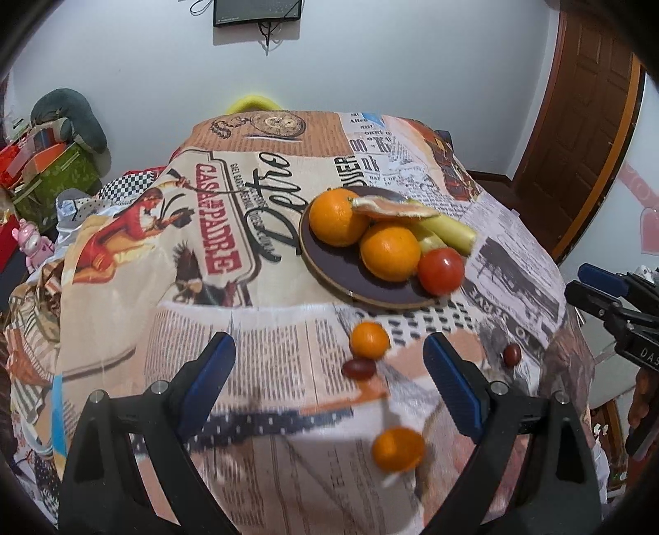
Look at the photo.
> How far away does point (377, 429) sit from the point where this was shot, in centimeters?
About 16.5 centimeters.
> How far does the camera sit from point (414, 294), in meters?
About 0.252 meters.
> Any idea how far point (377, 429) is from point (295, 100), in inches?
About 54.1 inches.
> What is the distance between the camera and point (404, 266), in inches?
About 9.3 inches.
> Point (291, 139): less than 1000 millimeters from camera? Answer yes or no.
Yes.
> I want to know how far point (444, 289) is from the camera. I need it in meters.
About 0.227 meters.
